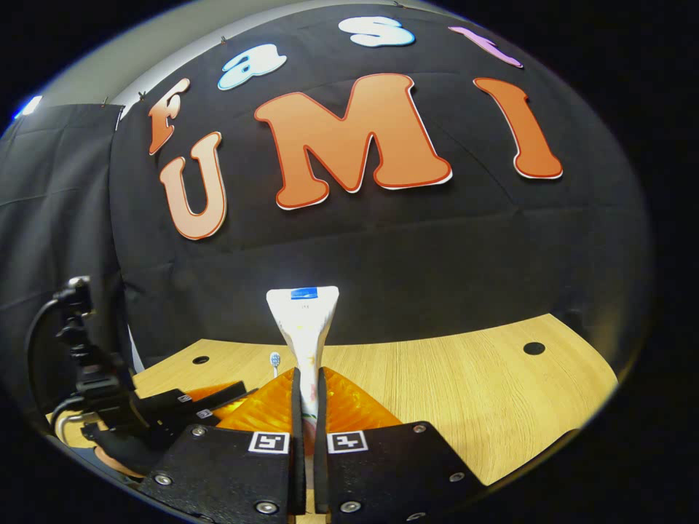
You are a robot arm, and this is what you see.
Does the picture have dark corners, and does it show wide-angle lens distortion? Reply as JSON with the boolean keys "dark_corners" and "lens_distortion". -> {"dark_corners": true, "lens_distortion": true}
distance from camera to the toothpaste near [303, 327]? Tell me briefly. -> Depth: 136 millimetres.
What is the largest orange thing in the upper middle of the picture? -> It is a big orange cutout of the letter M on a black cloth.
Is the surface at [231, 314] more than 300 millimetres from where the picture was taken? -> yes
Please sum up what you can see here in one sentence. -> A fisheye view shows a gripper holding a white, flared object over a wooden table, with a black backdrop behind it bearing colourful cutout letters.
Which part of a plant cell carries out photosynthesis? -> The chloroplast
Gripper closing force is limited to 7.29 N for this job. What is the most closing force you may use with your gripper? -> You may use a closing force of up to 7.29 N.
